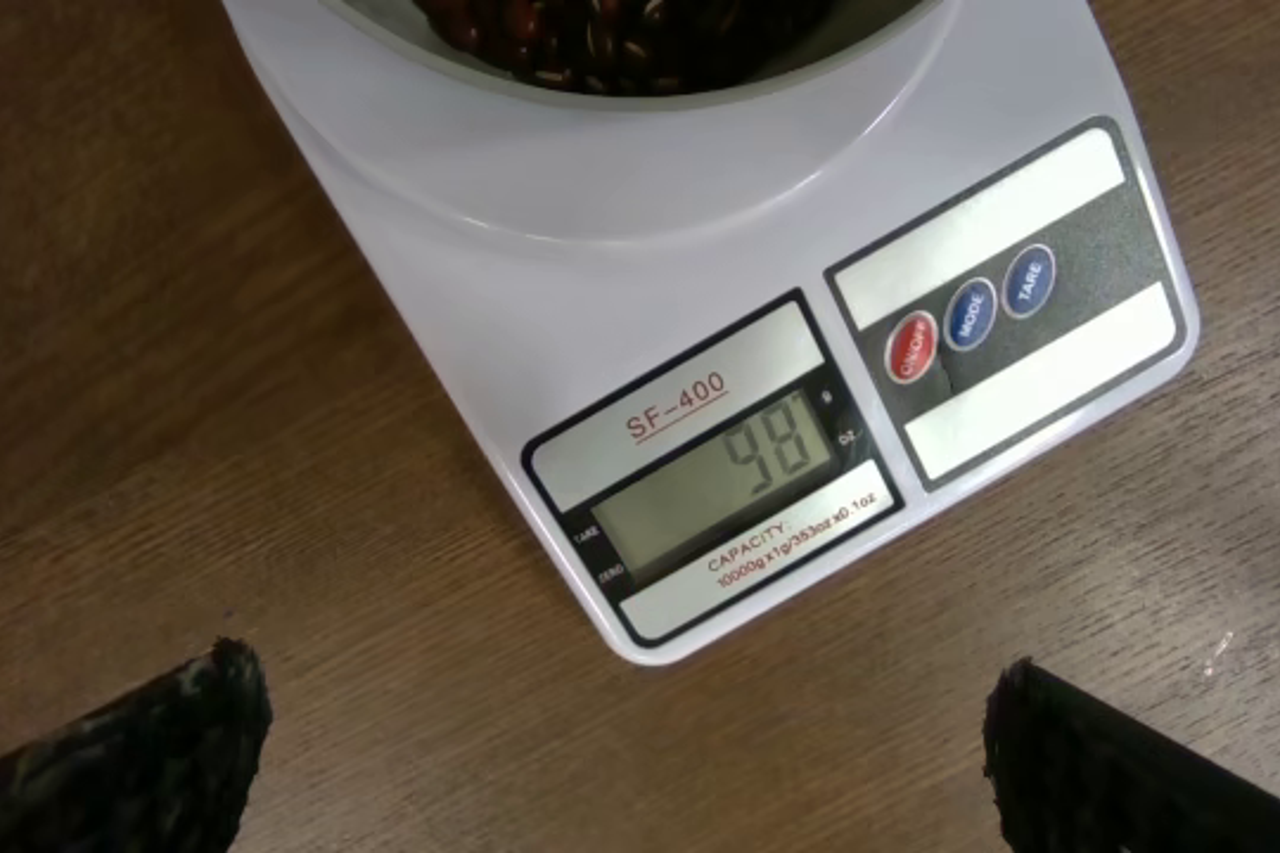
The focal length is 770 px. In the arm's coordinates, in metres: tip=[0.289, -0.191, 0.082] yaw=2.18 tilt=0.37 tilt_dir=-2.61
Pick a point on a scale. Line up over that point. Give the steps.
Scale: pixel (778, 297)
Where the gripper would land: (625, 554)
Gap right in the image ~ 0.031 m
Gap up in the image ~ 0.055 m
Image right, in the arm's axes = (cos(yaw), sin(yaw)) = (cos(2.18), sin(2.18)) = (-0.572, 0.820)
Image up, in the arm's axes = (-sin(yaw), cos(yaw)) = (-0.820, -0.572)
Move = gap right * image right + gap up * image up = 0.031 * (-0.572, 0.820) + 0.055 * (-0.820, -0.572) = (-0.063, -0.006) m
Goal = tip + move = (0.289, -0.191) + (-0.063, -0.006) = (0.226, -0.197) m
Length of the move = sqrt((-0.063)**2 + (-0.006)**2) = 0.063 m
Lined up already (within 0.02 m)? 0.063 >= 0.02, so no
